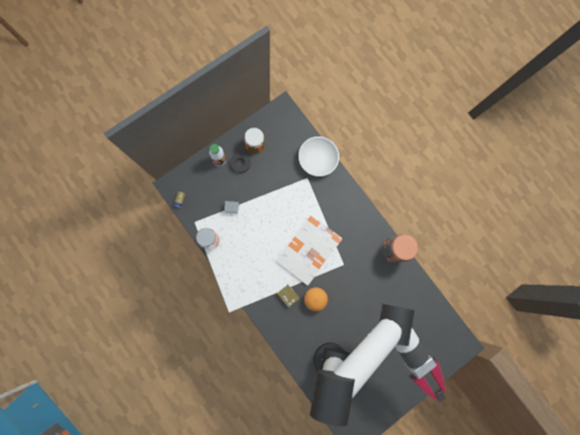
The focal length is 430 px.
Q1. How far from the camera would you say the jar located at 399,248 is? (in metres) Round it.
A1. About 1.4 m from the camera.

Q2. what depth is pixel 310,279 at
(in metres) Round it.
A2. Somewhere near 1.5 m.

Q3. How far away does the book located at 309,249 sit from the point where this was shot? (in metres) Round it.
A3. Its depth is about 1.5 m.

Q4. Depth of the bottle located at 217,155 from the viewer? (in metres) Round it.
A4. Maybe 1.4 m.

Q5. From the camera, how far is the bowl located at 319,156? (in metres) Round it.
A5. Roughly 1.6 m.

